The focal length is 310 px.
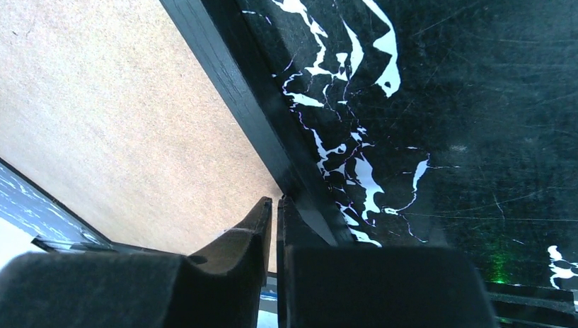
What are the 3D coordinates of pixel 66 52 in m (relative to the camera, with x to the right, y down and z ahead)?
(-0.101, -0.050, 0.138)

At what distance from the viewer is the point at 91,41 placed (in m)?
0.127

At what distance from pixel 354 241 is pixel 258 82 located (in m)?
0.115

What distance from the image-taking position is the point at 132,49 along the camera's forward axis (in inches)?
4.78

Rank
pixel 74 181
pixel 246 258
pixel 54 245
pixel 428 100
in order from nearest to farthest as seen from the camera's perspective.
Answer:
pixel 246 258 < pixel 428 100 < pixel 74 181 < pixel 54 245

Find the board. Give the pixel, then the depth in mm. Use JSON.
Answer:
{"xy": [95, 114], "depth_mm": 168}

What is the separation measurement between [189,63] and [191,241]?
0.188 metres

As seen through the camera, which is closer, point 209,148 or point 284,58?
point 284,58

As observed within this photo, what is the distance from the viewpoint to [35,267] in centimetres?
3.2

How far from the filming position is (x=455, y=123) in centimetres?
10.4

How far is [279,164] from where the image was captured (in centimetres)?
13.7

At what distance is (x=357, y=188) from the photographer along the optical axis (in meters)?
0.148

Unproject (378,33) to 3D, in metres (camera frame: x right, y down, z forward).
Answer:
(0.027, -0.039, 0.092)

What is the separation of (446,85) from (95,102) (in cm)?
16.4

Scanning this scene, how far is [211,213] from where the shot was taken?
207mm

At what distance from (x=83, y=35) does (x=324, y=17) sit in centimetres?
10.1

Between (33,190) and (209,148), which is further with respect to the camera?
(33,190)

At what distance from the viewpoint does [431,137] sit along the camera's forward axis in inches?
4.37
